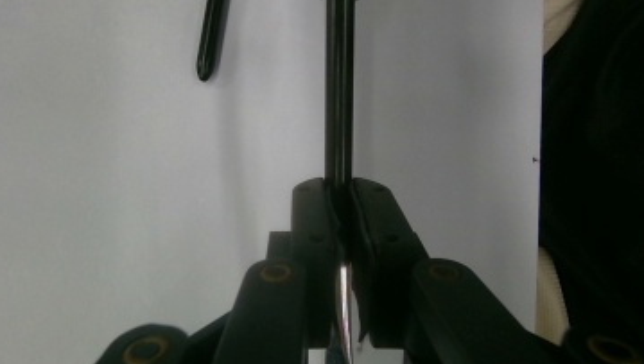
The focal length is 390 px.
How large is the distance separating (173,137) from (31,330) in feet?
0.314

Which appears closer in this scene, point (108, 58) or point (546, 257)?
point (108, 58)

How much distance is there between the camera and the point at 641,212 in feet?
0.685

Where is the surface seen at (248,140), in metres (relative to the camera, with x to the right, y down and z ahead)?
(-0.030, -0.017, 0.159)

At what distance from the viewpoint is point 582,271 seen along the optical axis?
23.6cm

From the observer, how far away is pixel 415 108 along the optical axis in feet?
0.540

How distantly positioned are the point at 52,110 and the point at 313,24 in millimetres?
113

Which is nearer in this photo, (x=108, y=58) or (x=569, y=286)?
(x=108, y=58)

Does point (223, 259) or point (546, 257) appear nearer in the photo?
point (223, 259)

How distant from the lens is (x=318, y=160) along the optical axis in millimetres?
160

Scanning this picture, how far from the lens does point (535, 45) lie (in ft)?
0.559

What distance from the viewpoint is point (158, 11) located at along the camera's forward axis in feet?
0.521

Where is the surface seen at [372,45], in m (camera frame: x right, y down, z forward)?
(0.021, -0.057, 0.165)

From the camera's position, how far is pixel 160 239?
153mm

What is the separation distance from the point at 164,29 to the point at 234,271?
10.4 centimetres

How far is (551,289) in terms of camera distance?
0.822ft

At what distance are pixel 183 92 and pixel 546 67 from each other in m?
0.212

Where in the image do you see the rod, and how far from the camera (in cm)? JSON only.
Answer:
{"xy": [338, 79], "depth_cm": 9.7}
